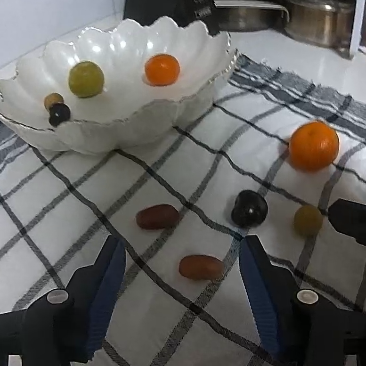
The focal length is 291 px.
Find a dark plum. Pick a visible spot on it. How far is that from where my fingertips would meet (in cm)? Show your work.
Where the fingertips would meet: pixel (181, 243), depth ≈ 13.1 cm
Dark plum: pixel (249, 208), depth ≈ 20.0 cm
Forward = object depth - fingertip depth = 20.0 - 13.1 = 6.9 cm
Right of the fingertips ≈ 4.8 cm
Down from the fingertips ≈ -0.6 cm
Total distance = sqrt(forward^2 + right^2 + down^2) = sqrt(6.9^2 + 4.8^2 + (-0.6)^2) = 8.4 cm
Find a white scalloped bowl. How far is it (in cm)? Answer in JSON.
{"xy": [185, 112], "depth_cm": 25.5}
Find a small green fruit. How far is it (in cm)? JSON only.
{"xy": [308, 220], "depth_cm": 19.2}
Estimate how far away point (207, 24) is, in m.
0.43
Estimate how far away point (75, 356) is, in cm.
6.2
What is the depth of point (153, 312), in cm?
16.9
